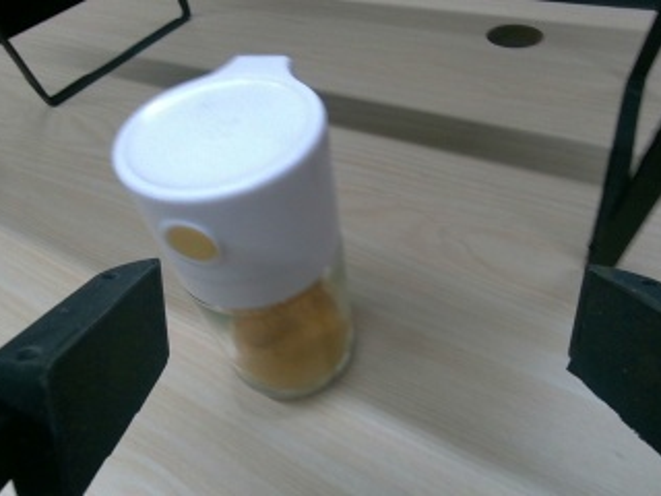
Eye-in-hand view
[request] Range to the surface at (488,67)? Answer in m. Format: JSON
[reply] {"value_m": 0.392}
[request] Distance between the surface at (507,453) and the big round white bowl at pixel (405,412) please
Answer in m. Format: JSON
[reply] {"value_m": null}
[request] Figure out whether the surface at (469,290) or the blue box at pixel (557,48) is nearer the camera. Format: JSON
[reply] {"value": null}
